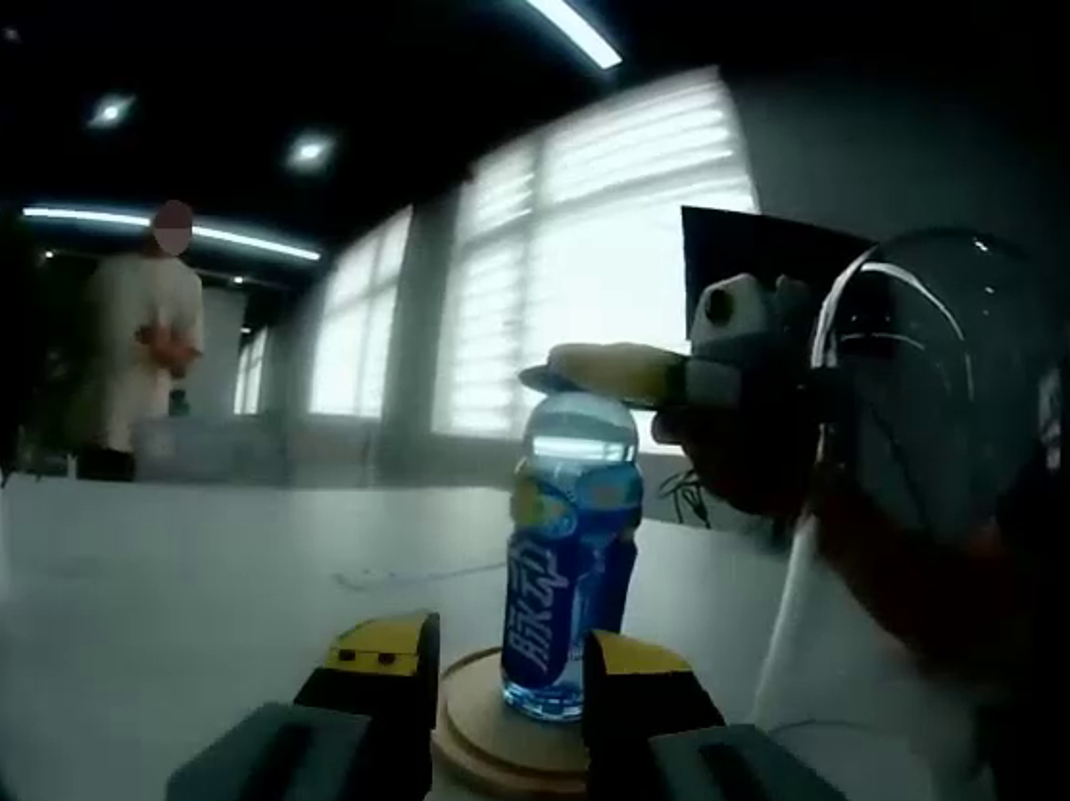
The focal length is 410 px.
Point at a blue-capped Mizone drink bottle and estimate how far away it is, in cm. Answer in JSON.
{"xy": [575, 504], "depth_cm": 18.8}
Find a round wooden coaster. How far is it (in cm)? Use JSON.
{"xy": [515, 757], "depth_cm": 16.4}
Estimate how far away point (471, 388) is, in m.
2.207
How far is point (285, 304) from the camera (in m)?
4.754
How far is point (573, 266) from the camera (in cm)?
176.7
